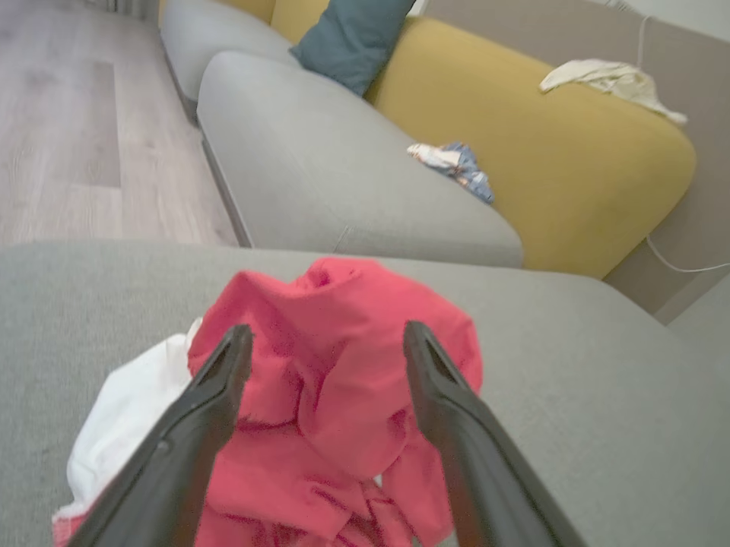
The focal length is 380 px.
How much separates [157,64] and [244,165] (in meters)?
1.57

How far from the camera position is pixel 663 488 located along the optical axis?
1.258 ft

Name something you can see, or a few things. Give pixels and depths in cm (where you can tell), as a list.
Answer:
- clothing [325, 410]
- seat [598, 410]: 43.9 cm

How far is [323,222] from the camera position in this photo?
64.4 cm

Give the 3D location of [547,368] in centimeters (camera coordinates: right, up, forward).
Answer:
(21.1, -11.1, 46.3)

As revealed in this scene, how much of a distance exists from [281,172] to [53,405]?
2.028 feet

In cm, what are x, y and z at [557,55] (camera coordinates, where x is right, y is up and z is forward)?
(57.7, 65.8, 118.6)

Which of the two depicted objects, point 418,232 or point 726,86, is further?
point 726,86

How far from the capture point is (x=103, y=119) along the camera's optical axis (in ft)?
4.08

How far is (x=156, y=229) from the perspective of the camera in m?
0.92

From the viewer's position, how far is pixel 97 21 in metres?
2.16

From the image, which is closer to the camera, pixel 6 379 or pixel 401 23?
pixel 6 379

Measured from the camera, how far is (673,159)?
0.85m

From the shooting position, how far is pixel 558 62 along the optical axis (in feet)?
3.89

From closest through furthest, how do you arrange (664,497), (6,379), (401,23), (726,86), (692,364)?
(6,379) → (664,497) → (692,364) → (726,86) → (401,23)

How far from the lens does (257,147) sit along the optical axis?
0.85 m

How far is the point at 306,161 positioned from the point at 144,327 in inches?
21.19

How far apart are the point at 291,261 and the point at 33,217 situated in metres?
0.75
